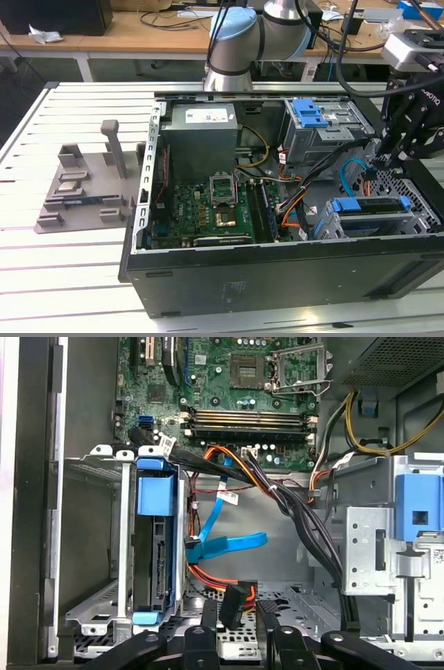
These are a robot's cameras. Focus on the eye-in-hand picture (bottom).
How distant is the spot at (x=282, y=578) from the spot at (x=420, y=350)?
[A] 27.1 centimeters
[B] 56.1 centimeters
A
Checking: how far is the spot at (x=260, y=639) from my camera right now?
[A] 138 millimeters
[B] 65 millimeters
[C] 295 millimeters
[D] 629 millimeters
A
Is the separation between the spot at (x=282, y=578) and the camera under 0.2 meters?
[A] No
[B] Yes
A
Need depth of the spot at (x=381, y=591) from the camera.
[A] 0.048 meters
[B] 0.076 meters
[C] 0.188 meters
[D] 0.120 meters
C
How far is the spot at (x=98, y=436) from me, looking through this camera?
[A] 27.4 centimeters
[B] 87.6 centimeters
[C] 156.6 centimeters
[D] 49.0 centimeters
A
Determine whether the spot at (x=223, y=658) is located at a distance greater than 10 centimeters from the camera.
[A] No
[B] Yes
B
